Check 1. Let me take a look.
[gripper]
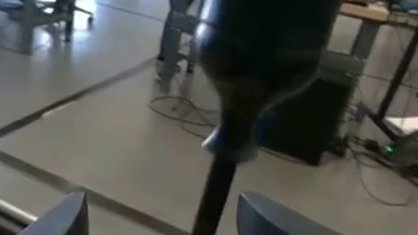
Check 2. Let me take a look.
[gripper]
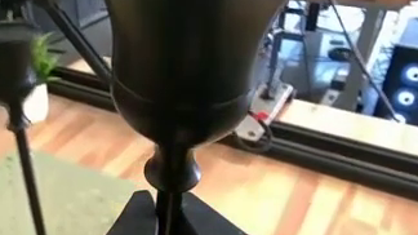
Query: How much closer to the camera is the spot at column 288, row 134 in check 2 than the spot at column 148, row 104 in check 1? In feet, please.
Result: 7.6 ft
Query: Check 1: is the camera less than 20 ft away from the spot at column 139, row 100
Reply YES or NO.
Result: YES
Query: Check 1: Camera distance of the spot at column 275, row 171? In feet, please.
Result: 8.2 ft
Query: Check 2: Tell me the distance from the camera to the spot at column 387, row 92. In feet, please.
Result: 7.3 ft
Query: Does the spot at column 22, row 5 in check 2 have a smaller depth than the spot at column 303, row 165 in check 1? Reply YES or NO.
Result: YES
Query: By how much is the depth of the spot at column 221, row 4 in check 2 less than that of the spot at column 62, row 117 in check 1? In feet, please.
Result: 7.8 ft
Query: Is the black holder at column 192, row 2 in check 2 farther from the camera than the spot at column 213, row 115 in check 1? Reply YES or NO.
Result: NO
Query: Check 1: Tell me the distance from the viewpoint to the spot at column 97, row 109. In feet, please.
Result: 8.8 ft
